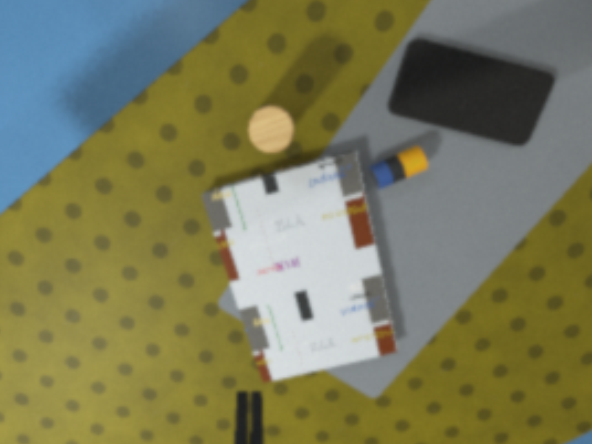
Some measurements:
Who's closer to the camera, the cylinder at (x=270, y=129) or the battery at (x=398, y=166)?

the cylinder

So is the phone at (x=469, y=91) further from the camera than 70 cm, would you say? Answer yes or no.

no

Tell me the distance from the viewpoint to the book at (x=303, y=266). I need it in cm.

45.0 cm

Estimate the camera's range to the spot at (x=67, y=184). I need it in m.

0.420 m

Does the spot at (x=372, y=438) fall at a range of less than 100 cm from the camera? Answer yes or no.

yes

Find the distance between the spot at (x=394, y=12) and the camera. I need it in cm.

40.8 cm

